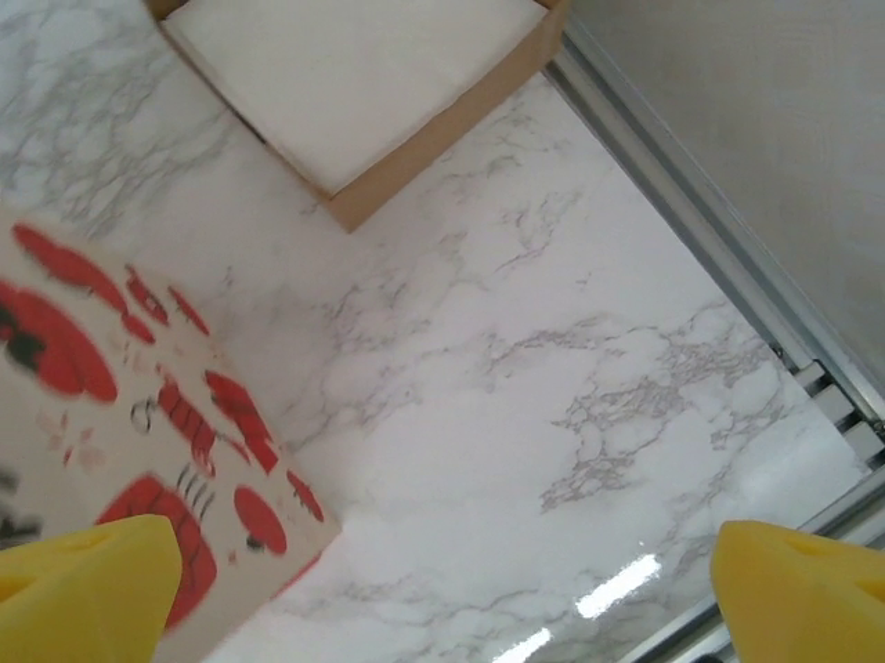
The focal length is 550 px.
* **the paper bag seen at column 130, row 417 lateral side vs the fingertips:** left
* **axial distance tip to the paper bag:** 10.3 cm
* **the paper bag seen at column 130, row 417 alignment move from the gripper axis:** 12.1 cm to the left / 4.3 cm down
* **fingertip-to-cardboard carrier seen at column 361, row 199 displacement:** 5.6 cm to the left / 0.5 cm up / 29.0 cm forward
